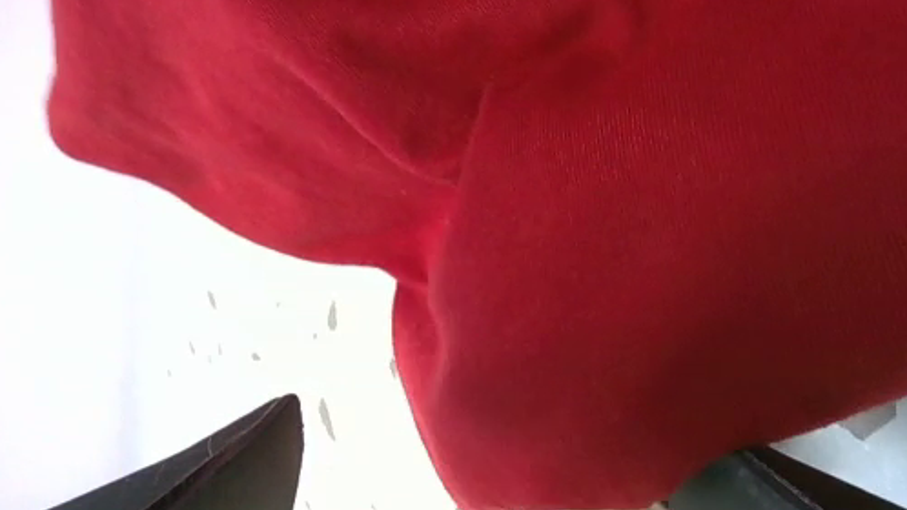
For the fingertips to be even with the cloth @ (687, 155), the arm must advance 1.6 centimetres.
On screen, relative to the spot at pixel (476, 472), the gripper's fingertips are higher.
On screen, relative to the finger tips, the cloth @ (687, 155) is higher.
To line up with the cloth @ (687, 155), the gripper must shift right.
